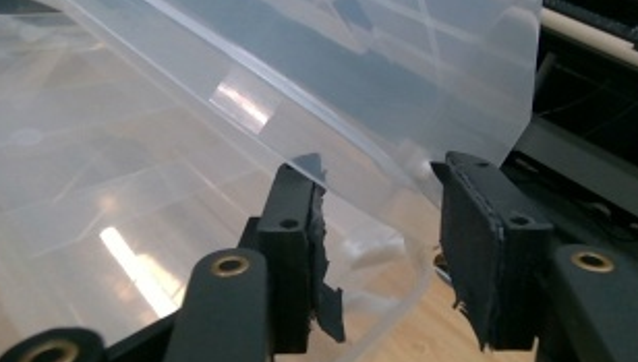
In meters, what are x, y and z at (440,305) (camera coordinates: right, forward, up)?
(0.096, 0.354, -0.098)

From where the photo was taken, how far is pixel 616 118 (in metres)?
1.577

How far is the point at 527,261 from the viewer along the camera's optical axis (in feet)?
0.249

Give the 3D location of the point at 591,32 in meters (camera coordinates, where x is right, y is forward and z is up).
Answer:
(0.712, 1.112, 0.390)

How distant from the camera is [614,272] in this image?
68 millimetres

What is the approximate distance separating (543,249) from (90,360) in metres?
0.069

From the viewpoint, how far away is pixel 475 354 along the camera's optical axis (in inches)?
12.72

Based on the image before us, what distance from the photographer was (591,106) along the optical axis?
1.599 metres

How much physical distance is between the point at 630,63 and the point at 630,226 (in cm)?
110.1

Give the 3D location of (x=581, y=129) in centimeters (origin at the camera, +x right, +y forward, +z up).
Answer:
(100.1, 164.8, 19.7)

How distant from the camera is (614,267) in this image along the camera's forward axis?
0.069 meters

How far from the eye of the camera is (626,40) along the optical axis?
44.49 inches

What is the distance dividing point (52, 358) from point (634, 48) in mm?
1340

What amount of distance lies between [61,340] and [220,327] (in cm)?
2.0

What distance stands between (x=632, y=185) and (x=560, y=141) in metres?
0.257

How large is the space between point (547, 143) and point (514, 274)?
1.635 m

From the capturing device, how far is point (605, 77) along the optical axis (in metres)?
0.903

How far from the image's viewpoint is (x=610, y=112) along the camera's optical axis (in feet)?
5.180
